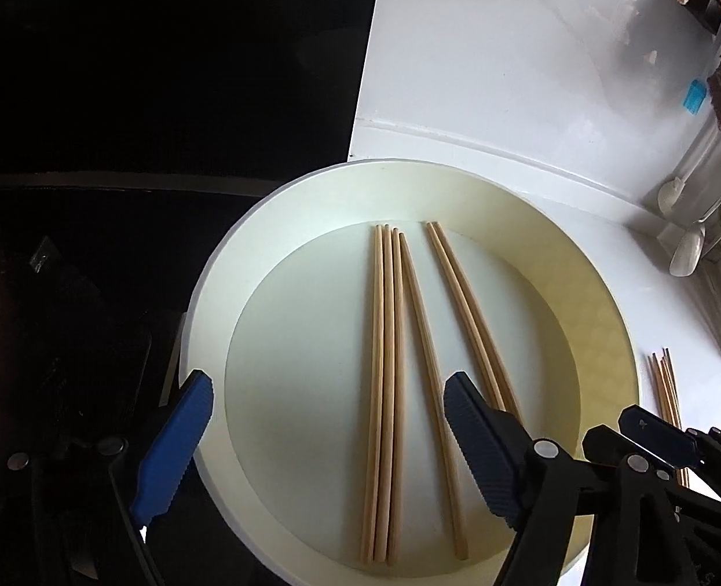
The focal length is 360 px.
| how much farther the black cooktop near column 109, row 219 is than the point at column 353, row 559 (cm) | 10.9 |
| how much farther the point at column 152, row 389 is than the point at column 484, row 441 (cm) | 11.2 |
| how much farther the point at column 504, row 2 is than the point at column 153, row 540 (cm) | 7.2 |
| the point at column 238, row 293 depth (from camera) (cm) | 21.3 |
